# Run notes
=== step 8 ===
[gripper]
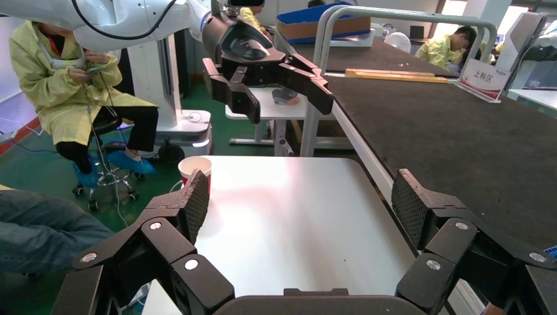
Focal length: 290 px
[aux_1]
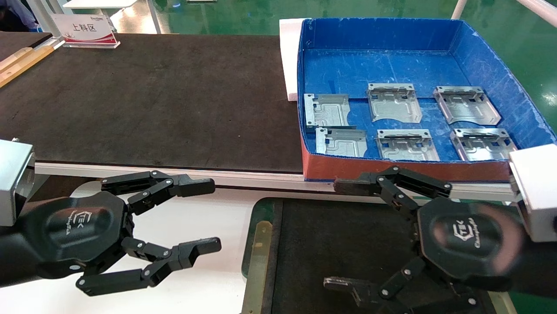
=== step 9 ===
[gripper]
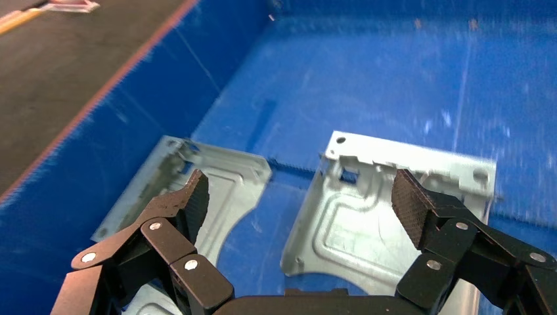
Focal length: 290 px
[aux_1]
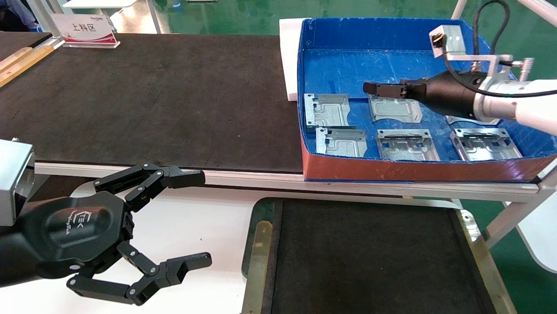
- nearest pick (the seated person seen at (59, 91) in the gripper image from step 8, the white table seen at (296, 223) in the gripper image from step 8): the white table
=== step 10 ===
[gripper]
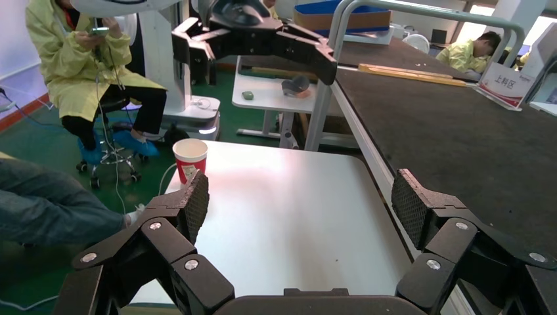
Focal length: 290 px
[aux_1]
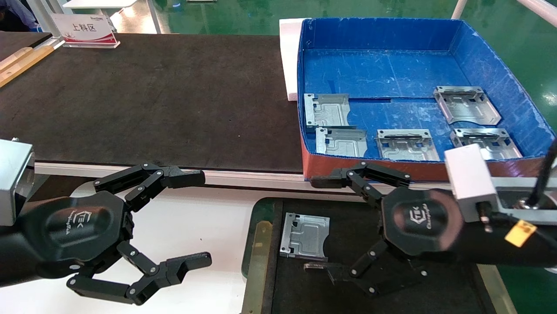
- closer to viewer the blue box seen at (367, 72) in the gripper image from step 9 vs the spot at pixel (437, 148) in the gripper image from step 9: the spot at pixel (437, 148) in the gripper image from step 9
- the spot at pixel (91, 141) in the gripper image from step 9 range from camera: 23 centimetres
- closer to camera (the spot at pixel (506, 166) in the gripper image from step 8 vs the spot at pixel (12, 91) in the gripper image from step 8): the spot at pixel (506, 166) in the gripper image from step 8
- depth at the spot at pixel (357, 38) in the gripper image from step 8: 162 centimetres
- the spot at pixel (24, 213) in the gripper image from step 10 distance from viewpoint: 109 centimetres
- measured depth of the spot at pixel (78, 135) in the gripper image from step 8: 141 centimetres
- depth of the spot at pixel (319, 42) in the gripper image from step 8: 102 centimetres
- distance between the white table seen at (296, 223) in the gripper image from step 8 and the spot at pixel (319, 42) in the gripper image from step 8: 66 centimetres
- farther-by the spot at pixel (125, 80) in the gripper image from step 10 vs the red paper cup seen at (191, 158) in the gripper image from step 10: 100 centimetres
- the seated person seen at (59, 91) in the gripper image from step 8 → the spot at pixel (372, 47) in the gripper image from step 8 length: 165 centimetres
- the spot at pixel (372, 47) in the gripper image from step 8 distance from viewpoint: 163 centimetres
